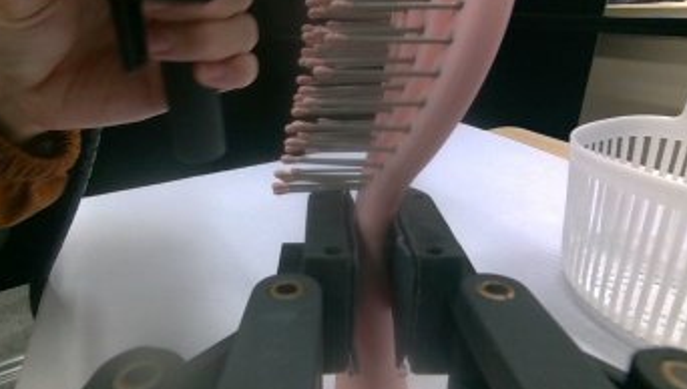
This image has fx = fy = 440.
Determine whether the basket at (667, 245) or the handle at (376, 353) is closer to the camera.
handle

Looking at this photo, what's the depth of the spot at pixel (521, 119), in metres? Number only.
1.313

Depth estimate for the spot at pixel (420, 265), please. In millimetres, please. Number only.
74

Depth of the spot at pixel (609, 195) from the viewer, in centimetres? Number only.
23.4

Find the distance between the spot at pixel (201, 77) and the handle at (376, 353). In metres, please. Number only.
0.137

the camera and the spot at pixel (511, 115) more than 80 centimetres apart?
Yes

